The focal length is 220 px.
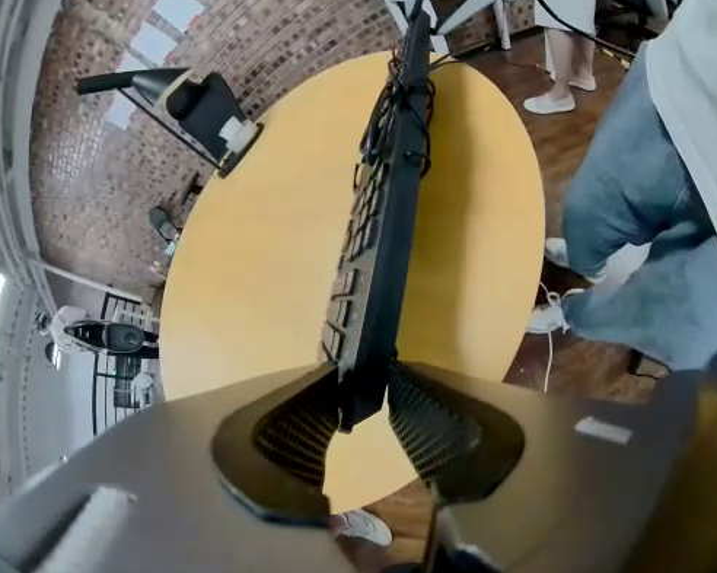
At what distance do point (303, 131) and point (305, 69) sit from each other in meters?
1.347

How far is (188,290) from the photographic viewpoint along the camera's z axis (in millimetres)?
484

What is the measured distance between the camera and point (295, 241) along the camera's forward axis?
0.287 m

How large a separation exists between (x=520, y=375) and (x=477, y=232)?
845mm

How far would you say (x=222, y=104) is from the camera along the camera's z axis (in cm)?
82.1

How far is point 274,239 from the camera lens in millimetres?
316

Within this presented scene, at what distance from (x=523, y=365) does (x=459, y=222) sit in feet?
2.771

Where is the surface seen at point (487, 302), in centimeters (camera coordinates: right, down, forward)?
(9.6, 1.4, 15.1)

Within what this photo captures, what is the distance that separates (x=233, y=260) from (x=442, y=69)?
481 mm

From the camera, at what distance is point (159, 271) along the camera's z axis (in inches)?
110.08

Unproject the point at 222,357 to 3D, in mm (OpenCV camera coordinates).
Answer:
(-220, 121, 324)

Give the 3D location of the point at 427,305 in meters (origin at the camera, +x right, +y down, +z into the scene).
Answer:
(0.056, 0.016, 0.175)

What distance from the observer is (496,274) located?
15.2 centimetres

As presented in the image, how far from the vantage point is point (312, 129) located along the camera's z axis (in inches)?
14.16

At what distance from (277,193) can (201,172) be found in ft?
6.538

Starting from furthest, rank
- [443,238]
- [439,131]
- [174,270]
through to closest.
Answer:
[174,270] → [439,131] → [443,238]

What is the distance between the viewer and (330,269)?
0.786 ft

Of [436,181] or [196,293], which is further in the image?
[196,293]

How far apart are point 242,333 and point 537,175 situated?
15.69 inches

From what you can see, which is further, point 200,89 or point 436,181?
point 200,89

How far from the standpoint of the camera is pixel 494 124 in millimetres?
171

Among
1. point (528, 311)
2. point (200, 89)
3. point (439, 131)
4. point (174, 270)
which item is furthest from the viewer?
point (200, 89)

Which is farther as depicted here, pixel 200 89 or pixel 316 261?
pixel 200 89
